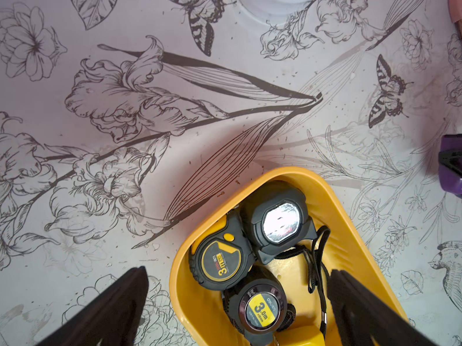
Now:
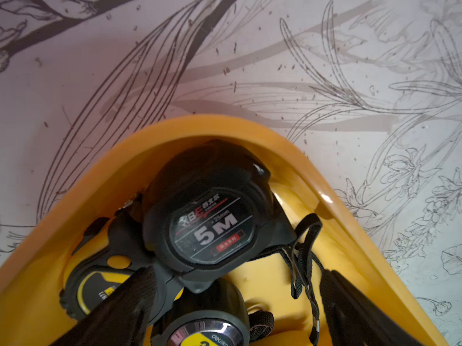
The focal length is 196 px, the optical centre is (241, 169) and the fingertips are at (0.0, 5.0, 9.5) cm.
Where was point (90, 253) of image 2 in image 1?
[215, 230]
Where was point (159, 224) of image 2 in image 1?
[260, 214]
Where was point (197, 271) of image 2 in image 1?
[269, 246]
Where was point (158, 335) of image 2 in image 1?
[235, 294]
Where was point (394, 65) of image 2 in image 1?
[359, 156]
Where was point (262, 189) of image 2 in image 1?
[305, 205]
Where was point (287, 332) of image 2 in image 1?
[304, 327]
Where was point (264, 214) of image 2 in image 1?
[304, 218]
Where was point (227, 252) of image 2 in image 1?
[285, 237]
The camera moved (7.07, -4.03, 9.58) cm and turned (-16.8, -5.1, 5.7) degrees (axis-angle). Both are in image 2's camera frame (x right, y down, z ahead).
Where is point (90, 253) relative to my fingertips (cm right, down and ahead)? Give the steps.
Same point in image 1: (215, 230)
Lens distortion: small
Corrected for the turn = (215, 230) rotated by (16.8, 5.1, -5.7) degrees = (237, 172)
Parallax in x = 237 − 90 = 147 px
Pixels from centre = 237 − 241 = -4 px
Depth = (focal length × move right − pixels from centre × move ahead) ÷ parallax = (196 × 7.07 − (-4) × 9.58) ÷ 147 = (1385.72 − (-38.32)) ÷ 147 = 1424.04 ÷ 147 = 9.7 cm
Right of the camera ≈ -7.5 cm
Down from the camera ≈ 3.9 cm
Offset = (right, down, depth) − fingertips = (-7.5, 3.9, 9.7) − (0.0, 5.0, 9.5) = (-7.5, -1.1, 0.2) cm
Is that point where the fingertips would close? no
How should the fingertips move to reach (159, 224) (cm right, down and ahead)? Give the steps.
Same point in image 1: (260, 214)
Lens distortion: small
Corrected for the turn = (260, 214) rotated by (16.8, 5.1, -5.7) degrees = (279, 153)
Parallax in x = 279 − 159 = 120 px
Pixels from centre = 279 − 241 = 38 px
Depth = (focal length × move right − pixels from centre × move ahead) ÷ parallax = (196 × 7.07 − 38 × 9.58) ÷ 120 = (1385.72 − 364.04) ÷ 120 = 1021.68 ÷ 120 = 8.5 cm
Right of the camera ≈ -3.5 cm
Down from the camera ≈ 2.2 cm
Offset = (right, down, depth) − fingertips = (-3.5, 2.2, 8.5) − (0.0, 5.0, 9.5) = (-3.5, -2.8, -1.0) cm
Is that point where the fingertips would close? no
